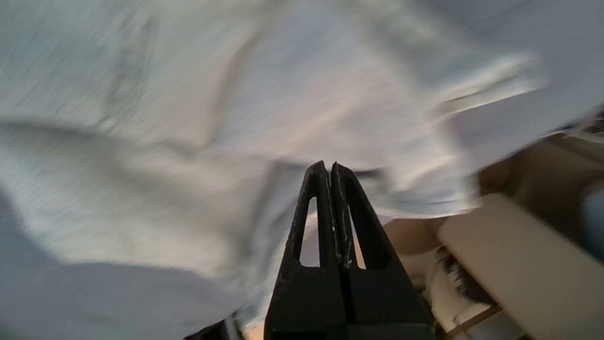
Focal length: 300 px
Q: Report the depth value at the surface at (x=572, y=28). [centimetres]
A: It's 26.6 cm away.
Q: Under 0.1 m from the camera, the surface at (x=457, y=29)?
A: No
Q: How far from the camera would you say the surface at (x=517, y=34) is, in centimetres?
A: Around 25.5 cm.
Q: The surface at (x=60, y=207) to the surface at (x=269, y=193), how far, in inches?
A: About 5.3 in.
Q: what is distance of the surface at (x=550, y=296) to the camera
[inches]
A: It's roughly 30.0 in from the lens.
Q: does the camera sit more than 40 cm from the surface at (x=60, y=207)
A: No
